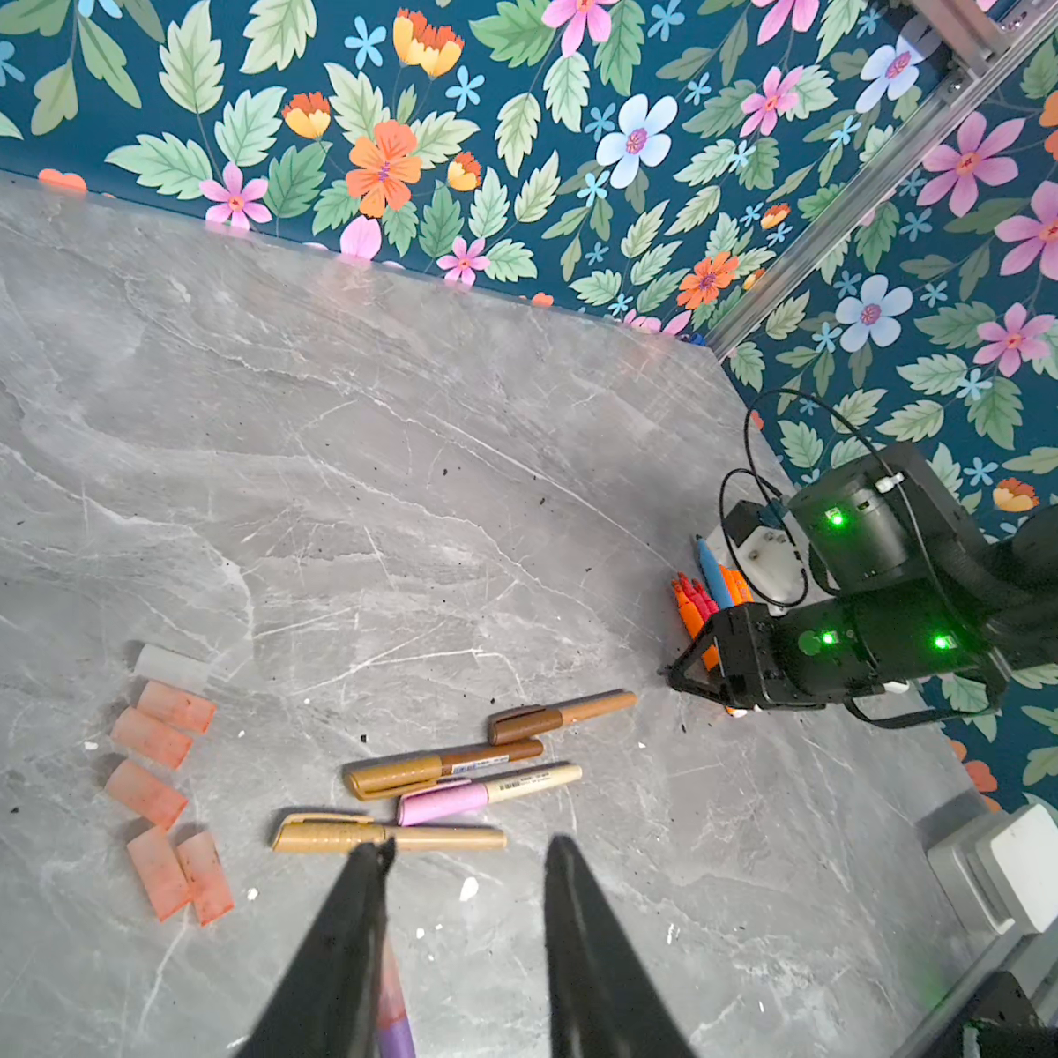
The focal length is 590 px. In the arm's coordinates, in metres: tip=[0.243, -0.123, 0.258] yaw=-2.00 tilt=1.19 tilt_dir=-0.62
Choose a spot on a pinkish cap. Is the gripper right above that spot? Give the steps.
Pinkish cap: at (464, 795)
Where the gripper would land: (216, 992)
Offset right in the picture ~ 0.117 m
Offset up in the picture ~ 0.091 m
Picture right, in the arm's axes = (cos(yaw), sin(yaw)) = (cos(-2.00), sin(-2.00)) = (-0.416, -0.909)
Picture up, in the arm's axes = (-sin(yaw), cos(yaw)) = (0.909, -0.416)
Move = offset right * picture right + offset up * picture up = 0.117 * (-0.416, -0.909) + 0.091 * (0.909, -0.416) = (0.034, -0.144) m
New position = tip + move = (0.243, -0.123) + (0.034, -0.144) = (0.277, -0.267) m
Length of the move = sqrt(0.034**2 + (-0.144)**2) = 0.148 m
Lined up (within 0.02 m)? 0.148 >= 0.02, so no
